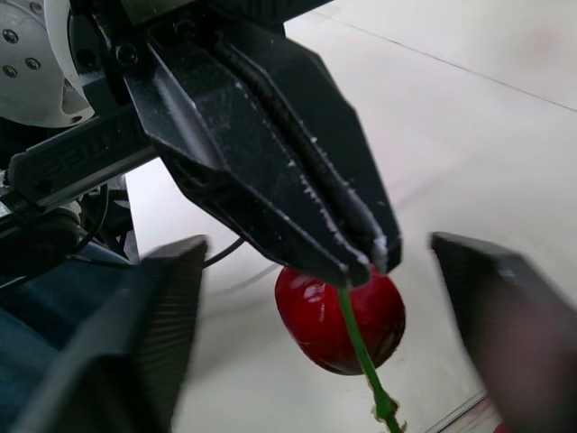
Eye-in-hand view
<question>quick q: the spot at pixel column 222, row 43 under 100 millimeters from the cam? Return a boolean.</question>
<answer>true</answer>
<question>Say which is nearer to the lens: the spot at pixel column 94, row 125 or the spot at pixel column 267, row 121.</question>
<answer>the spot at pixel column 267, row 121</answer>
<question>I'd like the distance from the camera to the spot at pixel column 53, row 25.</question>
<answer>94 millimeters</answer>
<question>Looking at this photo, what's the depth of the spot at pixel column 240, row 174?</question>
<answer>61 millimeters</answer>
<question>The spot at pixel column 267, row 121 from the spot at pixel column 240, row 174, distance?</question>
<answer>12 millimeters</answer>
